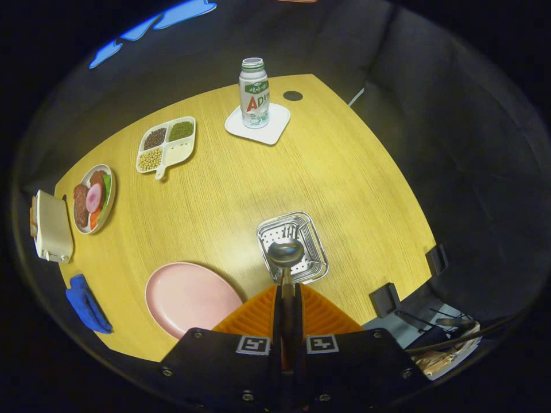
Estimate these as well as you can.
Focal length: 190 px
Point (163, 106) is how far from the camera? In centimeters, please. approximately 44.6 cm
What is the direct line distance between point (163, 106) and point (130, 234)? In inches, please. approximately 18.1 in
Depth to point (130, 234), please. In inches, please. approximately 12.1 in
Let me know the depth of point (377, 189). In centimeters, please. approximately 36.4 cm
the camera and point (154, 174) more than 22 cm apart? yes
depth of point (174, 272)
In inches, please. approximately 10.9 in
